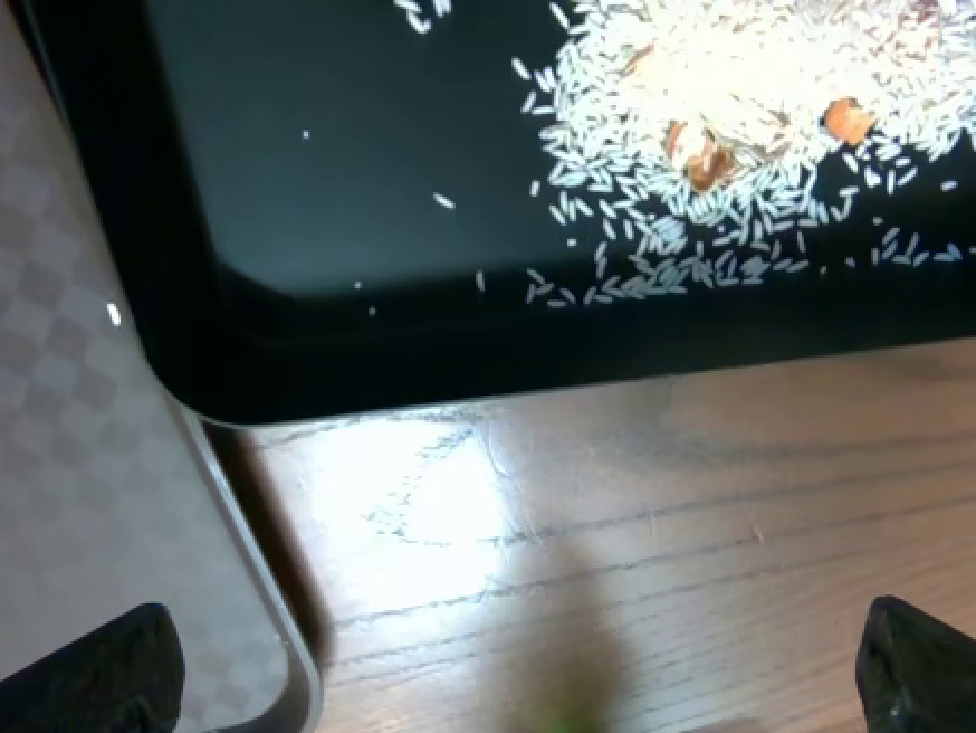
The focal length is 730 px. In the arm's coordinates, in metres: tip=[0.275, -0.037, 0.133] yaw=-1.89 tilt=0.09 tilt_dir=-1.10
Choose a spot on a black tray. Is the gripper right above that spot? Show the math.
Black tray: pixel (246, 249)
Where the gripper would land: (481, 381)
Gap right in the picture ≈ -0.068 m
Gap up in the picture ≈ 0.030 m
Picture right, in the arm's axes = (cos(yaw), sin(yaw)) = (cos(-1.89), sin(-1.89)) = (-0.314, -0.949)
Picture up, in the arm's axes = (-sin(yaw), cos(yaw)) = (0.949, -0.314)
Move = gap right × picture right + gap up × picture up = -0.068 × (-0.314, -0.949) + 0.030 × (0.949, -0.314) = (0.050, 0.055) m
Target = tip + move = (0.275, -0.037) + (0.050, 0.055) = (0.325, 0.018) m
Length of the move = √(0.050² + 0.055²) = 0.074 m
Lined up (within 0.02 m)? 0.074 ≥ 0.02, so no
